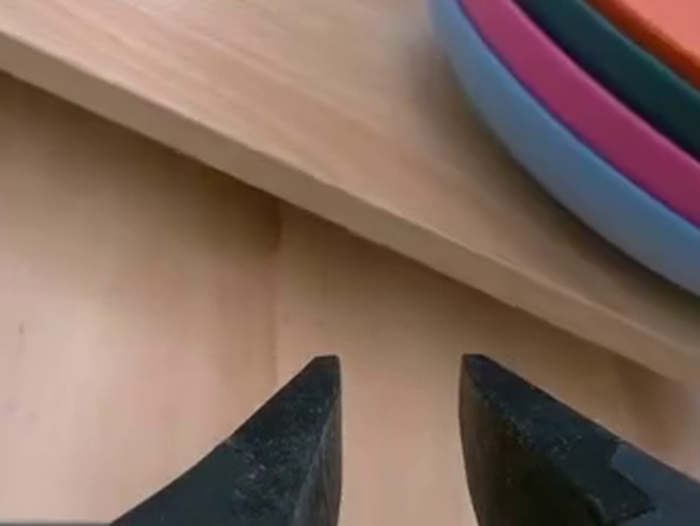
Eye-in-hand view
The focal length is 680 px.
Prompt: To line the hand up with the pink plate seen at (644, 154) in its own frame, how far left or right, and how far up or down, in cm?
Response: Right: 4.8 cm, up: 2.9 cm.

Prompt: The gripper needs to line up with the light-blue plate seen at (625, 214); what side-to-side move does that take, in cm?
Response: Right: 4.9 cm.

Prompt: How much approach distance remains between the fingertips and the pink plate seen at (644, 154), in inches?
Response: 1.5 in.

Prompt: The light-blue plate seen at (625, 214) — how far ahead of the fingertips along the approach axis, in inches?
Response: 1.7 in.

